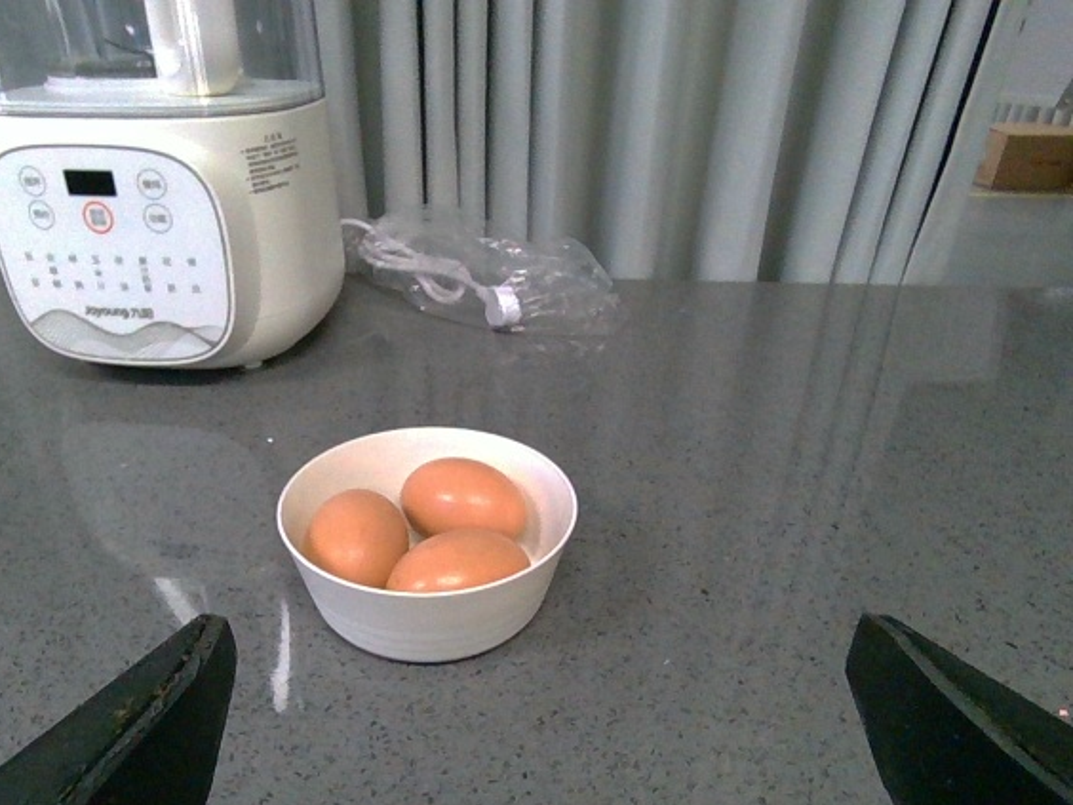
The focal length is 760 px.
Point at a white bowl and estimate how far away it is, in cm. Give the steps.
Location: (461, 623)
Endpoints: (286, 544), (564, 544)
Size in the image = 564 - 286 = 278 px
True size ~ 10.7 cm
Depth = focal length * true size / size in the image = 760 * 10.7 / 278 = 29.3 cm
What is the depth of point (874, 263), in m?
0.706
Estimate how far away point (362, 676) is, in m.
0.283
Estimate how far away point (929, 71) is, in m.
0.619
